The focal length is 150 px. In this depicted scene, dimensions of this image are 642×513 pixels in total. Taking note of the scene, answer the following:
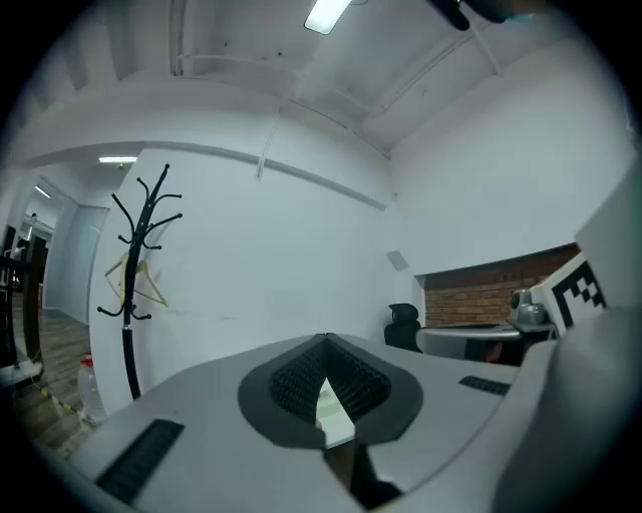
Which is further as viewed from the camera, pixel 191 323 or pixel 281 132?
pixel 281 132

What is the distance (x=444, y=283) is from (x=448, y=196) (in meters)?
0.80

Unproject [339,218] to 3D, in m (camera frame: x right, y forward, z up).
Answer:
(0.136, 1.253, 0.324)

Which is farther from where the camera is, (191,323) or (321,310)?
(321,310)

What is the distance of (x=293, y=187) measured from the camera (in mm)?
1119

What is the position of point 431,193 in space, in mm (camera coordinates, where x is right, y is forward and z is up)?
(1070, 1250, 627)

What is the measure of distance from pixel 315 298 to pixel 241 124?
157.1 centimetres

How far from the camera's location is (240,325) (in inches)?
30.09

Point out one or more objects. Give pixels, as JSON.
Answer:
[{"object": "green folder", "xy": [330, 409]}]

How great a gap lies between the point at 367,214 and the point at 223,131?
1485 mm

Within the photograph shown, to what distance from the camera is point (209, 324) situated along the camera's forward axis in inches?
27.10

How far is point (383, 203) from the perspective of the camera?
149.1 centimetres

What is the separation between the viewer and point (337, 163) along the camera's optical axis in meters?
1.33

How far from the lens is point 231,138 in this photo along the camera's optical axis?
0.91m

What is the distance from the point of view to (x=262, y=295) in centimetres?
86.0

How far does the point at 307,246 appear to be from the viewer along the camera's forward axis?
1065 mm

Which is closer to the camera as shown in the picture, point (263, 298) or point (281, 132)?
point (263, 298)

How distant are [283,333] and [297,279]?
35.5 cm
